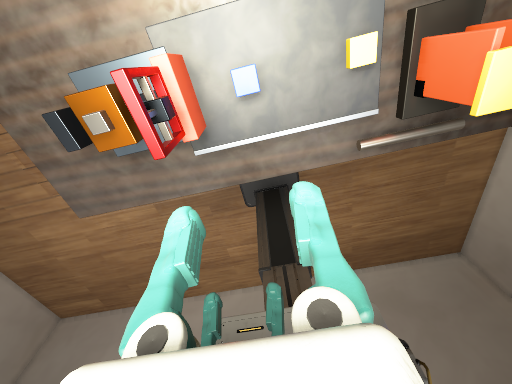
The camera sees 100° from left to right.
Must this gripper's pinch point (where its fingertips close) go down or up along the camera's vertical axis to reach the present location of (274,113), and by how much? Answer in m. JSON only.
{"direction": "up", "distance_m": 0.164}

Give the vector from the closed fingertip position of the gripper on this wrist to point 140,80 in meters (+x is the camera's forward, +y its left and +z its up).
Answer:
(0.140, 0.135, 0.147)

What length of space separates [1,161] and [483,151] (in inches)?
141.60

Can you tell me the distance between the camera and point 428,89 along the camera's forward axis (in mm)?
372

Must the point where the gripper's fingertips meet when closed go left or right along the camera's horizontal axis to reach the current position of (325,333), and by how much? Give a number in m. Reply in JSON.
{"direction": "right", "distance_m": 0.020}

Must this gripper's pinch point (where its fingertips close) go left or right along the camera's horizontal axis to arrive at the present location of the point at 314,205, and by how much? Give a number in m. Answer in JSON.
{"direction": "right", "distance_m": 0.033}

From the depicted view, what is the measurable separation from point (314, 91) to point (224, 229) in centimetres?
170.3

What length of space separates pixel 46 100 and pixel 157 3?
0.946 feet

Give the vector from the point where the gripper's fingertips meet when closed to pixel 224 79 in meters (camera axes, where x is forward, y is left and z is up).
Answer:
(0.264, 0.051, 0.213)

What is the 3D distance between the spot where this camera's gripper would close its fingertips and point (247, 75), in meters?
0.323

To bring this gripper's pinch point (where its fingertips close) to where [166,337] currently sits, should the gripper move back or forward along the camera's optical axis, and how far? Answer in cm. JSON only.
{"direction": "back", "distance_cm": 6.0}

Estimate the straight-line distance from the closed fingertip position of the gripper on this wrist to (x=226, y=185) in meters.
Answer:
0.413

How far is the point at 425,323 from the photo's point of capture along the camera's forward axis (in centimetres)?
176.6

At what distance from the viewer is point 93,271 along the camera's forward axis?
2213 mm

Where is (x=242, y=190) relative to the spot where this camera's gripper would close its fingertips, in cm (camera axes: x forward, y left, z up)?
(135.1, 8.7, 2.1)

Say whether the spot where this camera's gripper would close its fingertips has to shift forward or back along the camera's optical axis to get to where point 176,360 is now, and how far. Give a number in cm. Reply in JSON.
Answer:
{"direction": "back", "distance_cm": 7.9}

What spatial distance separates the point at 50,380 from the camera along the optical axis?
6.728 feet

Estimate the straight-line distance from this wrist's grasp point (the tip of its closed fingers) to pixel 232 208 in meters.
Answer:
1.744

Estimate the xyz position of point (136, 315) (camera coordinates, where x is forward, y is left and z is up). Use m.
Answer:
(0.074, 0.041, -0.042)

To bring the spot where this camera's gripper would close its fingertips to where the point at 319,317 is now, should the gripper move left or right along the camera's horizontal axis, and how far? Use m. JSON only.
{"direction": "right", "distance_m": 0.023}
